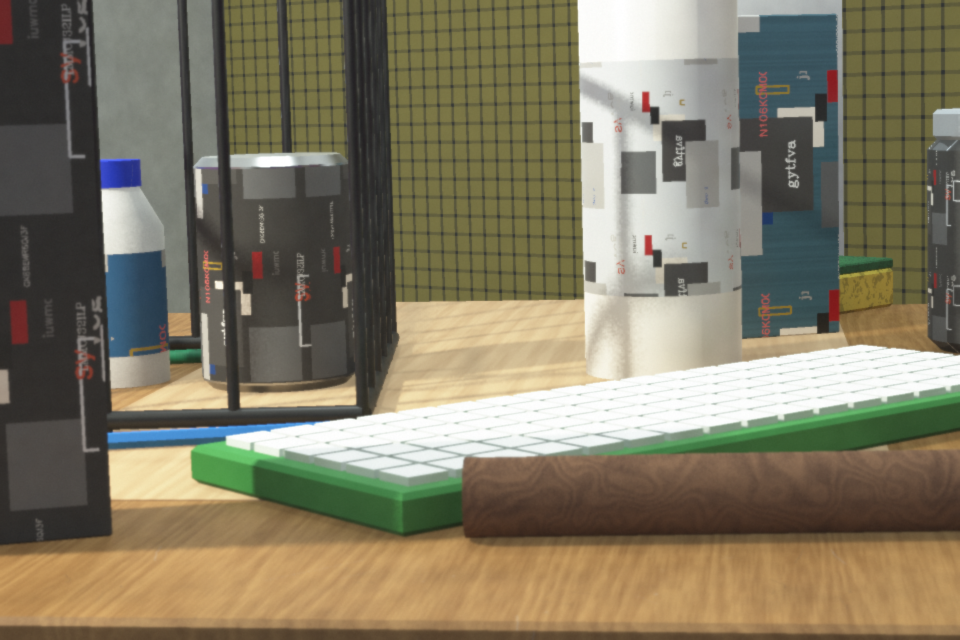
Estimate the distance that separates the keyboard at (622,417) and the spot at pixel (798,265). Tell me briefly.

Estimated: 38.9 centimetres.

How far away from the viewer does the spot at pixel (230,592) sit? Tell me briefly.

Its depth is about 57.9 centimetres.

For the log: distance between the spot at pixel (230,592) and the spot at pixel (890,439)? Tell me briefly.

My estimate is 30.4 centimetres.

Between the spot at pixel (904,219) and the can at (278,271), how far is it? Tell me briefly.

That's roughly 261.0 centimetres.

Determine the distance from the spot at pixel (300,463) to the spot at pixel (18,447). Tell me briefly.

About 9.9 centimetres apart.

the depth at the spot at pixel (904,219)? Tell me briefly.

Close to 343.2 centimetres.

